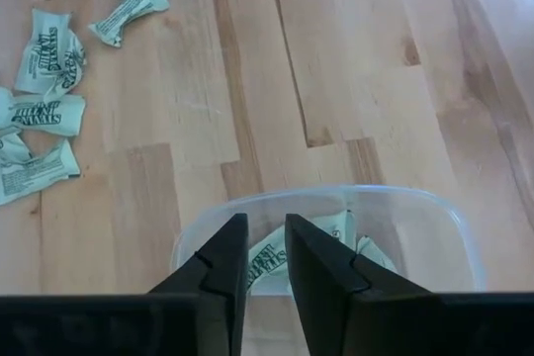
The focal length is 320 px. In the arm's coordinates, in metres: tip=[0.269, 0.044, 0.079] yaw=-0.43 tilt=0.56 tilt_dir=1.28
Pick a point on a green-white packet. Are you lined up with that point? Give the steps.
Green-white packet: pixel (21, 112)
Spot straight below the gripper: (271, 234)
Error right in the picture ≈ -0.164 m
Error up in the picture ≈ 0.079 m
Picture right, in the arm's axes = (cos(yaw), sin(yaw)) = (cos(-0.43), sin(-0.43)) = (0.909, -0.417)
Picture up, in the arm's axes = (-sin(yaw), cos(yaw)) = (0.417, 0.909)
Move = error right * picture right + error up * picture up = -0.164 * (0.909, -0.417) + 0.079 * (0.417, 0.909) = (-0.116, 0.140) m
Target = tip + move = (0.269, 0.044) + (-0.116, 0.140) = (0.153, 0.184) m
Distance to move = sqrt((-0.116)^2 + 0.140^2) = 0.182 m
Lined up (within 0.02 m)? 0.182 >= 0.02, so no
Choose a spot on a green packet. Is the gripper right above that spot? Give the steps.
Green packet: pixel (14, 177)
Spot straight below the gripper: (271, 234)
Error right in the picture ≈ -0.162 m
Error up in the picture ≈ 0.035 m
Picture right, in the arm's axes = (cos(yaw), sin(yaw)) = (cos(-0.43), sin(-0.43)) = (0.909, -0.417)
Picture up, in the arm's axes = (-sin(yaw), cos(yaw)) = (0.417, 0.909)
Move = error right * picture right + error up * picture up = -0.162 * (0.909, -0.417) + 0.035 * (0.417, 0.909) = (-0.133, 0.099) m
Target = tip + move = (0.269, 0.044) + (-0.133, 0.099) = (0.136, 0.143) m
Distance to move = sqrt((-0.133)^2 + 0.099^2) = 0.166 m
Lined up (within 0.02 m)? 0.166 >= 0.02, so no
